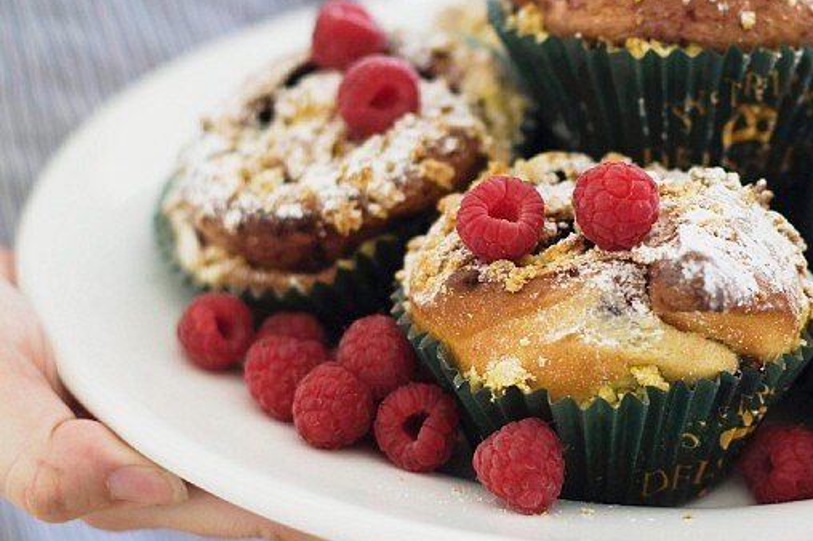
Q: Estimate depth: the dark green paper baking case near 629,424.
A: Approximately 413 millimeters.
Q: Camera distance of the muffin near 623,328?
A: Approximately 409 millimeters.
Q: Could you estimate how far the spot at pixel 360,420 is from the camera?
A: Approximately 420 millimeters.
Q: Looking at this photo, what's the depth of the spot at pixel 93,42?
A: Approximately 579 millimeters.
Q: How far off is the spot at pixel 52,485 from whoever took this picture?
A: Approximately 402 millimeters.
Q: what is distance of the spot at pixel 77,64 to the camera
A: Approximately 576 millimeters.
